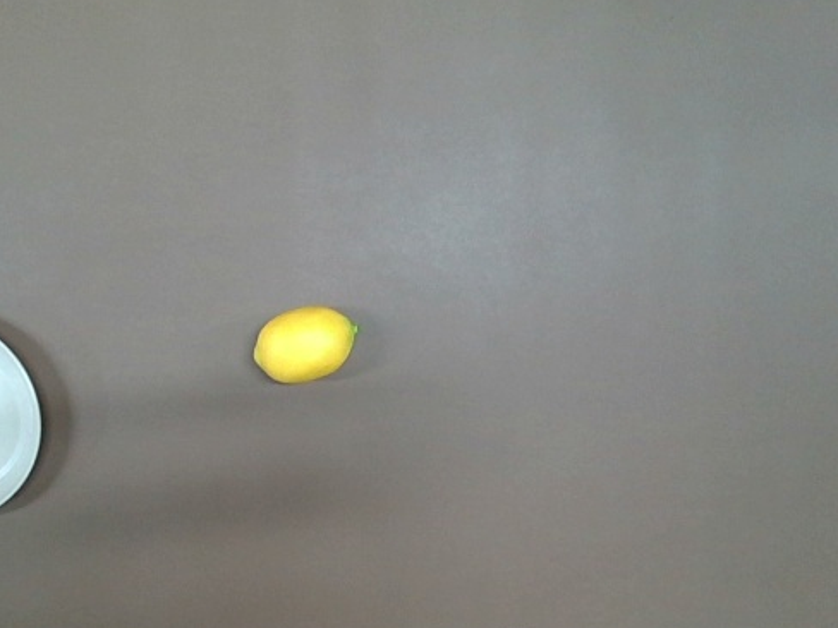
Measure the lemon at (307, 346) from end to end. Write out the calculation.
Physical size ~ 7.7 cm
Edge pixels: (261, 329), (346, 360)
Size in pixels = sqrt((346 - 261)**2 + (360 - 329)**2) = 90 px
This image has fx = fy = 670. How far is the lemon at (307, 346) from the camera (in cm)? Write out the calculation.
Depth = focal length * physical size / size in pixels = 670 * 7.7 / 90 = 57.3 cm
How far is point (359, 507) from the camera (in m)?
0.635
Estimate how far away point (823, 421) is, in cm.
61.1
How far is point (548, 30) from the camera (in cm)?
55.9
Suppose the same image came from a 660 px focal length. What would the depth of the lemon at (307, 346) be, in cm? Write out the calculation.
Depth = focal length * physical size / size in pixels = 660 * 7.7 / 90 = 56.5 cm
